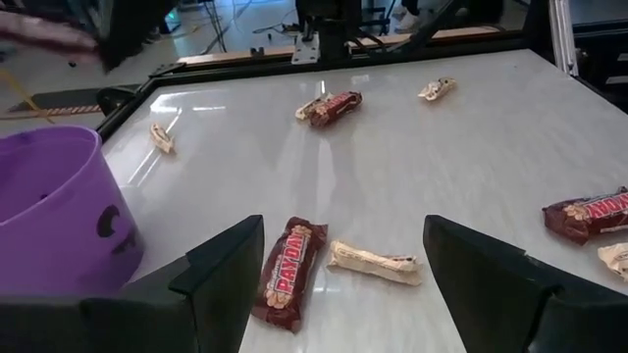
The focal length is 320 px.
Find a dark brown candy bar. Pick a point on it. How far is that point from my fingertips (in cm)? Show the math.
Where the fingertips would meet: at (346, 235), depth: about 11.0 cm
Dark brown candy bar: at (278, 308), depth: about 23.0 cm
Forward = object depth - fingertip depth = 23.0 - 11.0 = 12.0 cm
Right of the fingertips: about -3.8 cm
Down from the fingertips: about 7.4 cm
Straight-line distance = sqrt(forward^2 + right^2 + down^2) = sqrt(12.0^2 + (-3.8)^2 + 7.4^2) = 14.6 cm
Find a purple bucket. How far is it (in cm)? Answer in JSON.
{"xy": [71, 244], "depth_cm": 22.5}
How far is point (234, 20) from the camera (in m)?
4.099
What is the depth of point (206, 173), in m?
0.394
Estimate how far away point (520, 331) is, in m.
0.065
